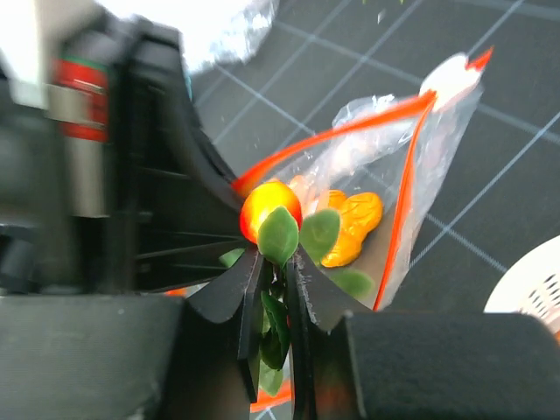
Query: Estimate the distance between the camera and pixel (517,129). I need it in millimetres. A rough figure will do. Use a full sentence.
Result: From the viewpoint of this photo, pixel (517,129) is 282mm away.
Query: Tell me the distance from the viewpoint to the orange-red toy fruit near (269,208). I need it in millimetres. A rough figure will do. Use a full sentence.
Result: The orange-red toy fruit near (269,208) lies at roughly 121mm from the camera.
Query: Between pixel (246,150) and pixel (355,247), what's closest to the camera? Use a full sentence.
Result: Comparing how far pixel (246,150) and pixel (355,247) are from the camera, the nearer is pixel (355,247).
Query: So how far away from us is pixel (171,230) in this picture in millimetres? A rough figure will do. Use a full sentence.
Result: The depth at pixel (171,230) is 144mm.
